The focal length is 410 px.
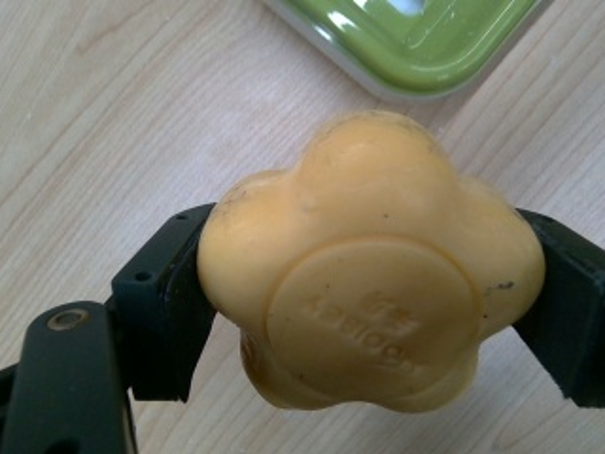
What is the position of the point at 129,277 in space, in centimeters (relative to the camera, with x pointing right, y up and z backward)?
(-2.9, -0.8, -6.9)

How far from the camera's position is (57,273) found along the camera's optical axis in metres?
0.170

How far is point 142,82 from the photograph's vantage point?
156mm

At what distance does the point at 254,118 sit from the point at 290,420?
0.123 m

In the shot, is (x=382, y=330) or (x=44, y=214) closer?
(x=382, y=330)

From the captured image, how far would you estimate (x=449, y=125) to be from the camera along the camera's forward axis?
0.148 meters

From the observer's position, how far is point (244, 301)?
6.3 cm

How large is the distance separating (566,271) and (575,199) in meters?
0.096

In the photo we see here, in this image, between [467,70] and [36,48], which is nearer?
[467,70]

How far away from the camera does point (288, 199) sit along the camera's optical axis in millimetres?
61

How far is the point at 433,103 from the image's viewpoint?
147 millimetres

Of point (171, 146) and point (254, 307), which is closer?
point (254, 307)

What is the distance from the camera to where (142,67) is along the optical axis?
155 mm

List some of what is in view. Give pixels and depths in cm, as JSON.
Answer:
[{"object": "yellow flower-shaped soap", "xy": [369, 265], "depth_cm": 5.8}]

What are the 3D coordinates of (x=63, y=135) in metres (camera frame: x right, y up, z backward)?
(-0.093, 0.036, -0.162)

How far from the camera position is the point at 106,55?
0.156 m

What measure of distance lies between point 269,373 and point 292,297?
20 mm
